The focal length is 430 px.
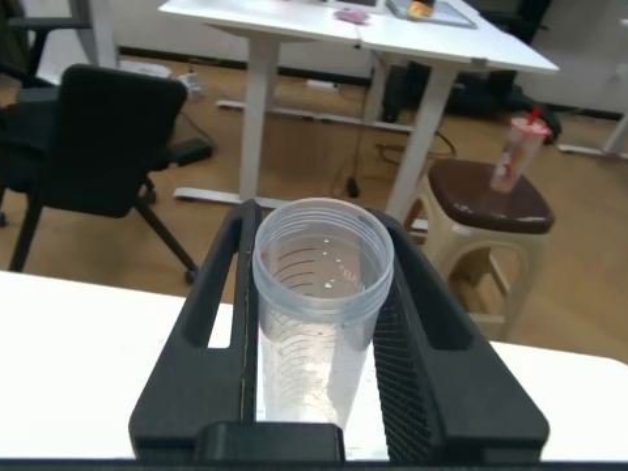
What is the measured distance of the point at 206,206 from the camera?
1.684m

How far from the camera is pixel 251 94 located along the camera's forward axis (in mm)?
1416

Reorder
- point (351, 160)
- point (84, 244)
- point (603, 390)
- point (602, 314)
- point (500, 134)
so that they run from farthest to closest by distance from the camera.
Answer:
point (500, 134)
point (351, 160)
point (602, 314)
point (84, 244)
point (603, 390)

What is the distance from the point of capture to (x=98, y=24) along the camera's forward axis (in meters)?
1.692

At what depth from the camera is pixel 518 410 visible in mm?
100

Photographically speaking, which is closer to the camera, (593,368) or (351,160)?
(593,368)

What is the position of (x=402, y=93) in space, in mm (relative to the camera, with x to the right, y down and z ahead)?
(518, -842, 2576)

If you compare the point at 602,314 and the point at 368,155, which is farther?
the point at 368,155

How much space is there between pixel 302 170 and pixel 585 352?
1290 millimetres

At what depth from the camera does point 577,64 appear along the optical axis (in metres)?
2.969

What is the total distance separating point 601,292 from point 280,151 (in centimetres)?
146.5

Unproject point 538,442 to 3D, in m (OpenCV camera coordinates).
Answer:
(0.049, 0.046, 0.097)

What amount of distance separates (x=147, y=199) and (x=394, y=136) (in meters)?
1.448

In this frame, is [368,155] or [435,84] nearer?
[435,84]

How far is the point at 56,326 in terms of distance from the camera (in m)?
0.341

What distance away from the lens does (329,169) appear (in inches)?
81.24

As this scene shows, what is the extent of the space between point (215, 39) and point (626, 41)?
8.788 ft

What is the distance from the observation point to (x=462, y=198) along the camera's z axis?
1.108 m

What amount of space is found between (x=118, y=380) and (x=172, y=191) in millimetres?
1497

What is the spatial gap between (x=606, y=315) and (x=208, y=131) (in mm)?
1872

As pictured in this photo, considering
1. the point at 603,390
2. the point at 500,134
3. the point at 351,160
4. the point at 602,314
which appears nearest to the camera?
the point at 603,390

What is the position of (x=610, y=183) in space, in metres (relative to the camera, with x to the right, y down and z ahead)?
(1.568, -0.274, 2.382)

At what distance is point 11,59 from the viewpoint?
2.122 m
